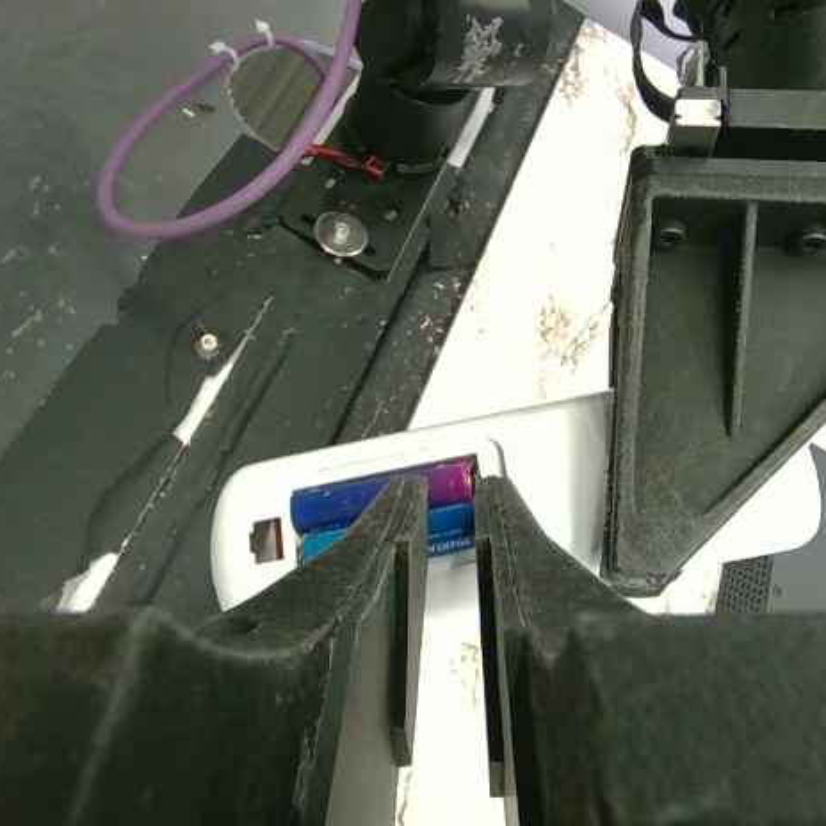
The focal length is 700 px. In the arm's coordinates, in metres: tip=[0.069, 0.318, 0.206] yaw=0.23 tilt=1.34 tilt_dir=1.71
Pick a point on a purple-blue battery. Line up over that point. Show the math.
Purple-blue battery: at (326, 506)
Where the gripper would land: (446, 499)
Gap right in the image ≈ -0.024 m
Gap up in the image ≈ 0.000 m
Image right, in the arm's axes = (cos(yaw), sin(yaw)) = (cos(0.23), sin(0.23)) = (0.974, 0.228)
Image up, in the arm's axes = (-sin(yaw), cos(yaw)) = (-0.228, 0.974)
Move = gap right × image right + gap up × image up = -0.024 × (0.974, 0.228) + 0.000 × (-0.228, 0.974) = (-0.023, -0.005) m
Target = tip + move = (0.069, 0.318) + (-0.023, -0.005) = (0.046, 0.313) m
Length of the move = √((-0.023)² + (-0.005)²) = 0.024 m
Lined up before moving (within 0.02 m)? 0.024 ≥ 0.02, so no
